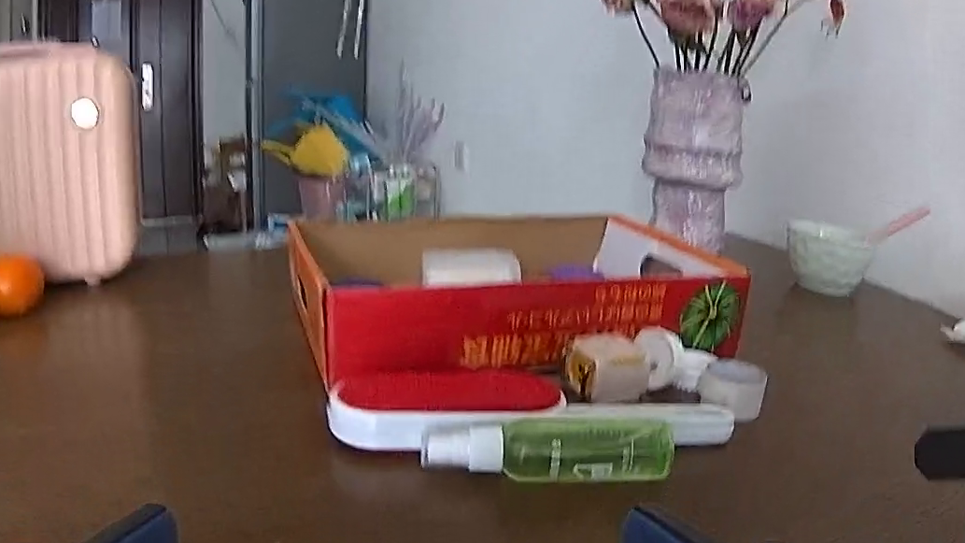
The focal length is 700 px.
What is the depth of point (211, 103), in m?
4.546
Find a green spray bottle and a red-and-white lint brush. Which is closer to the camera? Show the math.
Green spray bottle: pixel (580, 451), depth ≈ 33.6 cm
Red-and-white lint brush: pixel (454, 395), depth ≈ 37.6 cm
Comparison: 33.6 < 37.6
Closer to the camera: green spray bottle
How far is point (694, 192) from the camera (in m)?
0.828
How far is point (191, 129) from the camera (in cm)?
457.7
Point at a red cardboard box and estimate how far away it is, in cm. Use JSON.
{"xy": [527, 312], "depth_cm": 44.6}
